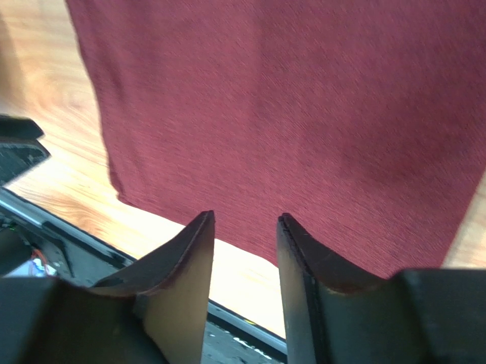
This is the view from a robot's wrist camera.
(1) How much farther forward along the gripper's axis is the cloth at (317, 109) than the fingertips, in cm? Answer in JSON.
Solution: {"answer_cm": 5.3}
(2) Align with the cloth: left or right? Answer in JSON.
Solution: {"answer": "right"}
